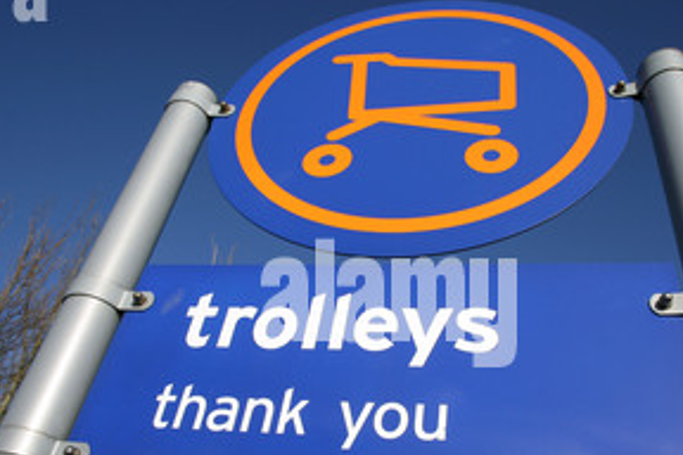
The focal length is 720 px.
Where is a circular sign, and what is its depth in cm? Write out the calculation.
Position in the image: (423, 126)
Opposite edges: (209, 155), (627, 103)
Apparent size = √((627 − 209)² + (155 − 103)²) = 421 px
Real size ≈ 60.7 cm
Distance from the camera = focal length × real size ÷ apparent size = 720 × 60.7 ÷ 421 = 103.8 cm
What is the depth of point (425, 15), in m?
1.190
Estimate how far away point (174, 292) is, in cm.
92.4
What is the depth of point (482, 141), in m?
0.994
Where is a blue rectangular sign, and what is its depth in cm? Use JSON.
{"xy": [406, 411], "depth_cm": 76.8}
